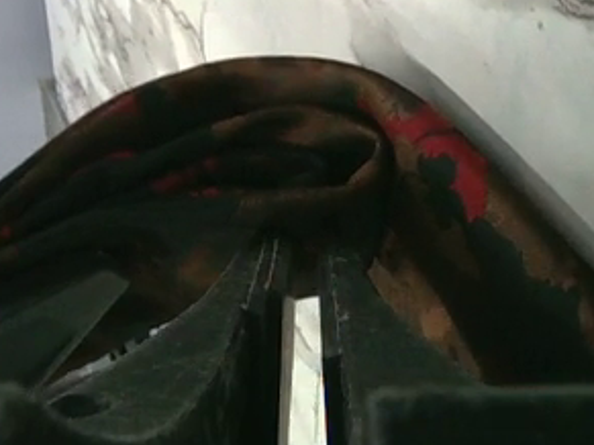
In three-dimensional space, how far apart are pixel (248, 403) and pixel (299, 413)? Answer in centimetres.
17.9 centimetres.

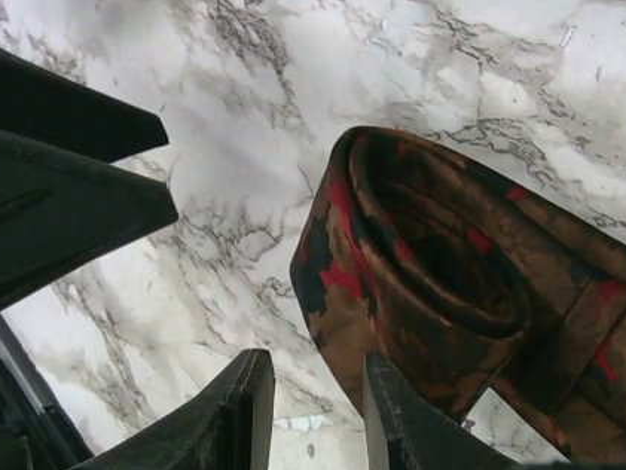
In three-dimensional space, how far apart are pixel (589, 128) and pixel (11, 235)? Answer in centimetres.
17.6 centimetres.

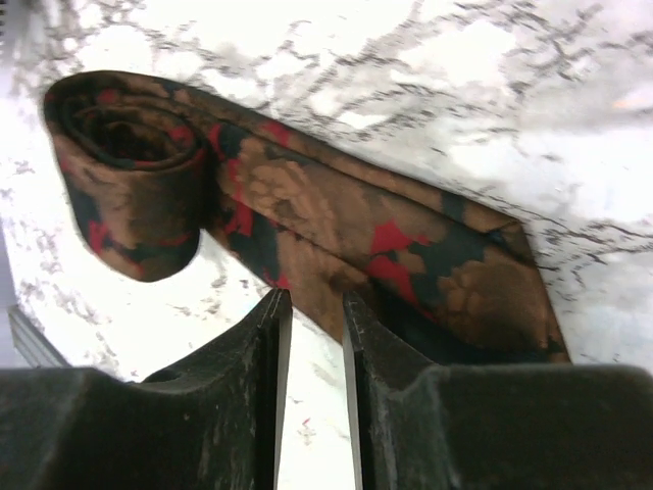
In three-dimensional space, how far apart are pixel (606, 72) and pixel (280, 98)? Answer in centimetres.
11.7 centimetres.

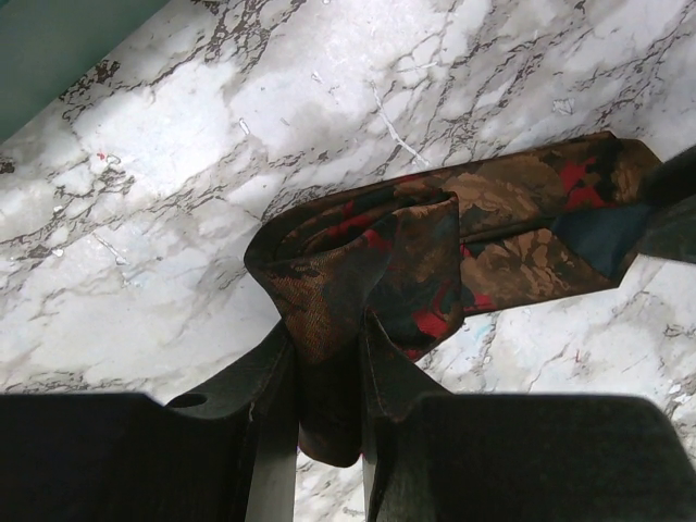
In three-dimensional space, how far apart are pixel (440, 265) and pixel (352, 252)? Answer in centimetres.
5.3 centimetres.

